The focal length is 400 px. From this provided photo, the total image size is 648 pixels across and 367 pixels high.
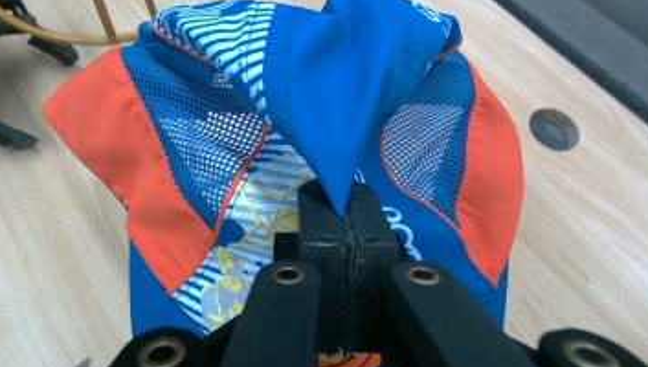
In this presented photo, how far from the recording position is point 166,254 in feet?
0.45

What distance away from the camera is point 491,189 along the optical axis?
0.489 feet

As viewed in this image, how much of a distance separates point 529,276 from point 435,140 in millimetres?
246

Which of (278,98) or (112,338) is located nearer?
(278,98)

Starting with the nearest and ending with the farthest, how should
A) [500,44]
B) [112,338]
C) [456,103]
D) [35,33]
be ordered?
[456,103], [112,338], [35,33], [500,44]

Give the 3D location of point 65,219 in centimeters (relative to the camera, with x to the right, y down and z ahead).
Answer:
(-21.2, 2.9, 31.2)

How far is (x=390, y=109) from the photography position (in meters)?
0.13

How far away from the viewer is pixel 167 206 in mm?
138

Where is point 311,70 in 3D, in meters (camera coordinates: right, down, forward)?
(-0.004, -0.031, 0.111)

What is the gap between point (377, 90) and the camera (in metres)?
0.11

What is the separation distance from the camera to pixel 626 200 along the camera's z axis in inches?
15.00

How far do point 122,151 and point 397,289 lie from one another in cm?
11.7

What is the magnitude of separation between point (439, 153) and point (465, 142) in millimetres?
11

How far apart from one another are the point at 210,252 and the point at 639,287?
37.2cm

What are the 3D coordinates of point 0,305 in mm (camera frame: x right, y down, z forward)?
(-240, 91, 279)

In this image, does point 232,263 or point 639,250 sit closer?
point 232,263

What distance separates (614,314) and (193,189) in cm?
35.5

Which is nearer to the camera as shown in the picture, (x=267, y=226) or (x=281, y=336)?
(x=281, y=336)

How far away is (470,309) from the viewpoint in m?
0.06

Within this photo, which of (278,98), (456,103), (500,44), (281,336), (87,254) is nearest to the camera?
(281,336)

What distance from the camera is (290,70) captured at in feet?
0.35

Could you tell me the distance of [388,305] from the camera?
73 millimetres

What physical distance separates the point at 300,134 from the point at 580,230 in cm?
35.2
